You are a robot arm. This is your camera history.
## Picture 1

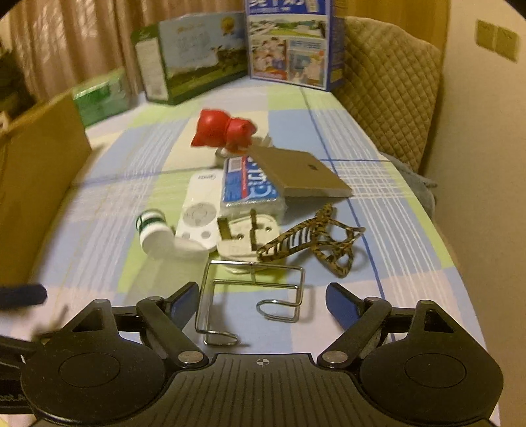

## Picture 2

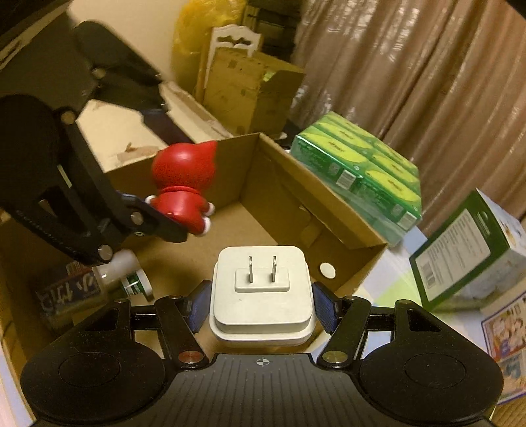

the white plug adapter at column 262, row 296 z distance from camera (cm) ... 11.6
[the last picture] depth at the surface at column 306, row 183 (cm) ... 27.7
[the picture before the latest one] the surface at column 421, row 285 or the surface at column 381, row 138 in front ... surface at column 421, row 285
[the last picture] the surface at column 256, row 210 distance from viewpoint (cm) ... 35.9
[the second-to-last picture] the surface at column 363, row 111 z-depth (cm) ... 61.5
